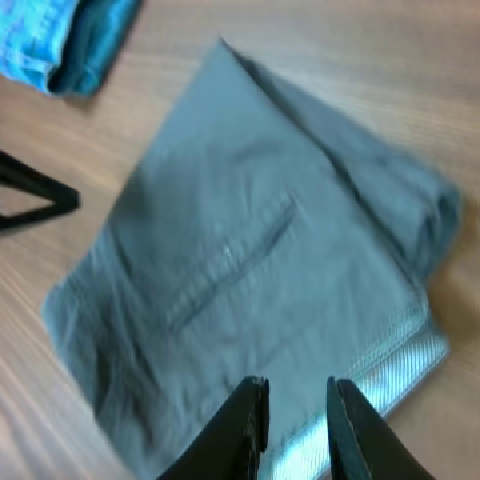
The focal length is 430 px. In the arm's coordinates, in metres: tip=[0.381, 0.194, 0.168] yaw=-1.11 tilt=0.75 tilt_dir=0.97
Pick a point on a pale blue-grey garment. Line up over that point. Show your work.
Pale blue-grey garment: pixel (252, 272)
Where the gripper would land: (422, 357)
Error right in the picture ≈ -0.116 m
Error up in the picture ≈ 0.055 m
Picture right, in the arm's axes = (cos(yaw), sin(yaw)) = (cos(-1.11), sin(-1.11)) = (0.445, -0.896)
Picture up, in the arm's axes = (-sin(yaw), cos(yaw)) = (0.896, 0.445)
Move = error right × picture right + error up × picture up = -0.116 × (0.445, -0.896) + 0.055 × (0.896, 0.445) = (-0.002, 0.128) m
Goal = tip + move = (0.381, 0.194) + (-0.002, 0.128) = (0.379, 0.322) m
Length of the move = √((-0.002)² + 0.128²) = 0.128 m
Lined up before moving (within 0.02 m)? 0.128 ≥ 0.02, so no
